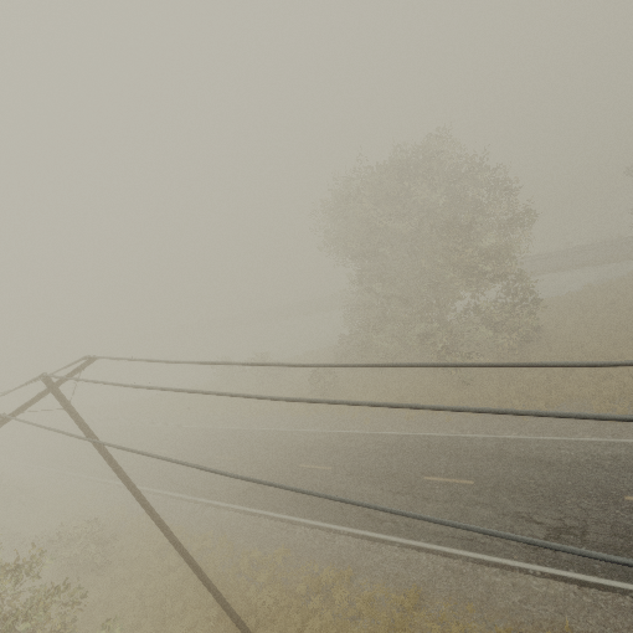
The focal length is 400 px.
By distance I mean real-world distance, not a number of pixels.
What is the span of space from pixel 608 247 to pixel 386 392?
94.9 feet

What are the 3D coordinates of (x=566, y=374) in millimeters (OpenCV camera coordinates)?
(14112, 3385, 23646)

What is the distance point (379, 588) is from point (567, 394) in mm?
14748

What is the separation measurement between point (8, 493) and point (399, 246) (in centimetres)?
3405

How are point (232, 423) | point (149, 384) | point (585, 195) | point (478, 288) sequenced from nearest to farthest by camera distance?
point (478, 288) → point (232, 423) → point (149, 384) → point (585, 195)

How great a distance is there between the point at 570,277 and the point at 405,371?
20.1 m

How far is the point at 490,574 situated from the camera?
14.0 m

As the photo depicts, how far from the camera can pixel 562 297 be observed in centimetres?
3453

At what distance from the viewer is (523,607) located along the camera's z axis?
12710 millimetres

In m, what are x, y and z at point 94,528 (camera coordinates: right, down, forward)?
(-12.27, 11.73, 20.35)

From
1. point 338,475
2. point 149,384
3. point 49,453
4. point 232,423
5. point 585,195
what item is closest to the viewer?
point 338,475

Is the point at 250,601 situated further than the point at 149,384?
No

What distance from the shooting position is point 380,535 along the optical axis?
1674 cm

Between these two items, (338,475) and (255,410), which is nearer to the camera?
(338,475)

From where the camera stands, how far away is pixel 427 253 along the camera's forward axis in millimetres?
25008

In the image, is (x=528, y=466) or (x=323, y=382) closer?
(x=528, y=466)

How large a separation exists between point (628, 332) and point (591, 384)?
593 cm

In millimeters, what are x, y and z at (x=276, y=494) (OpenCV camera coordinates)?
(-2271, 9886, 21239)

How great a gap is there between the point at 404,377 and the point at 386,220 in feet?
38.1
